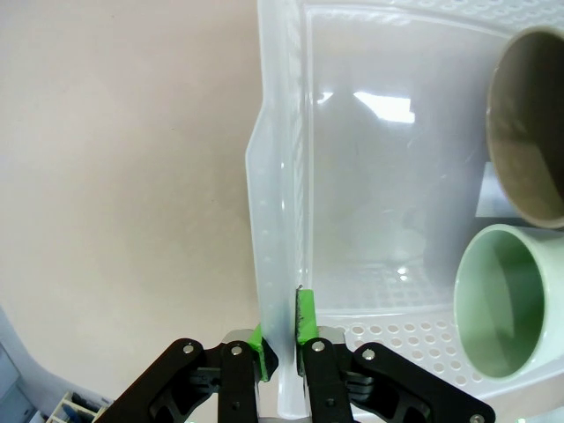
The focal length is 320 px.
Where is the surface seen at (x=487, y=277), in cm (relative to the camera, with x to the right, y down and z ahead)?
(12.7, 3.8, 16.6)

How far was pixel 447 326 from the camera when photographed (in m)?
0.20

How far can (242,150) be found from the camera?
0.621ft

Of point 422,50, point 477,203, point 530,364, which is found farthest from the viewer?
point 477,203

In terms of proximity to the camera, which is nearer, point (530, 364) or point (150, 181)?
point (530, 364)

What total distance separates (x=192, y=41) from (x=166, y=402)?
0.18 meters

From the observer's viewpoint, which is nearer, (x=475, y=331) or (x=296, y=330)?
(x=296, y=330)

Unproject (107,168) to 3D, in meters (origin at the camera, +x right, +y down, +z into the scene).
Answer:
(-0.126, -0.034, 0.207)

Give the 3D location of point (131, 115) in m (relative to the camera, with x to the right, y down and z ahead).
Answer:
(-0.099, -0.067, 0.188)

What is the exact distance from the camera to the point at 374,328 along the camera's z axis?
21.3 cm

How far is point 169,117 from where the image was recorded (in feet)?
0.61

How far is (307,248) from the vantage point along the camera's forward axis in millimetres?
206

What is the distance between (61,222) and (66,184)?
0.04 m

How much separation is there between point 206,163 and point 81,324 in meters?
0.26

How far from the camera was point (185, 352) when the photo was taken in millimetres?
96

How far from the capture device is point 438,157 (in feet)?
0.57

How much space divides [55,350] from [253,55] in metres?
0.45

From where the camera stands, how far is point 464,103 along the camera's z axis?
0.16m

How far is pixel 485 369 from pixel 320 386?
0.13 metres

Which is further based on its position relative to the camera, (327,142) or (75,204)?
(75,204)

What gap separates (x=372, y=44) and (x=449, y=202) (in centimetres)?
10.8

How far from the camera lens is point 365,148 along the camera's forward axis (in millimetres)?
178

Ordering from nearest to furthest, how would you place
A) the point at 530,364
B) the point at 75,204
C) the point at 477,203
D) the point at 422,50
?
1. the point at 530,364
2. the point at 422,50
3. the point at 477,203
4. the point at 75,204
